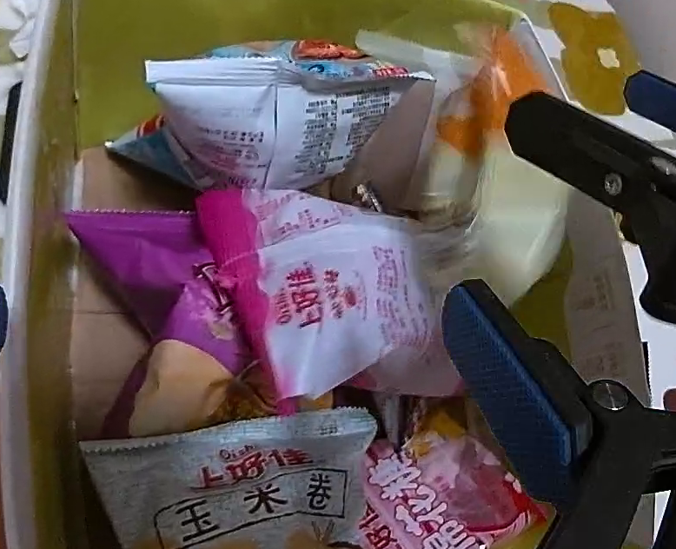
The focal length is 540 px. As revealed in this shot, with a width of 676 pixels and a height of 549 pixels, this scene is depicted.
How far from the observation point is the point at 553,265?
0.269 meters

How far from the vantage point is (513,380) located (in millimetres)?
93

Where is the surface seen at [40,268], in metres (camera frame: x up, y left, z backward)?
(-0.002, 0.093, -0.151)

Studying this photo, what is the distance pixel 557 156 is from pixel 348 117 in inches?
3.87

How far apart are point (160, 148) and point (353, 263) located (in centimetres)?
11.3

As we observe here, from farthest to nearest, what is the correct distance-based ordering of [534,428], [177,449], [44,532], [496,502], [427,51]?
[427,51] > [496,502] > [177,449] > [44,532] > [534,428]

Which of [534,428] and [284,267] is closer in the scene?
[534,428]

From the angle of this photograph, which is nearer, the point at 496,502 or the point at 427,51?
the point at 496,502

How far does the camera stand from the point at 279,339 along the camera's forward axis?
0.565 ft

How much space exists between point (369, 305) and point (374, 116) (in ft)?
0.268

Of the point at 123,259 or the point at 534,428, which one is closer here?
the point at 534,428

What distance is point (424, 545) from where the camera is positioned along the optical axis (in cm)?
21.1

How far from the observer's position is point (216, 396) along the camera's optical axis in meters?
0.188

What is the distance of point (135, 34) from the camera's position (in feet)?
0.692

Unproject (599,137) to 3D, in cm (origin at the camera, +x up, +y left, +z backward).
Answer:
(3.0, -6.7, -12.1)

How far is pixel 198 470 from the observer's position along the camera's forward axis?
0.178 m

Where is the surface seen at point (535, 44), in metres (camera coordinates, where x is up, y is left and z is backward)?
(0.117, -0.114, -0.262)

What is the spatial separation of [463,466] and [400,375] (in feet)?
0.247

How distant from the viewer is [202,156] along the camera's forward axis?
0.199 meters

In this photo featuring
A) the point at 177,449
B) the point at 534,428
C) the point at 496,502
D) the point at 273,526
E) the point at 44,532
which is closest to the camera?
the point at 534,428

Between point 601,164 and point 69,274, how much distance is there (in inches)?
8.68

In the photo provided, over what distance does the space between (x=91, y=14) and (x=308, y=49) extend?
0.096 meters

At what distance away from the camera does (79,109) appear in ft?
0.764
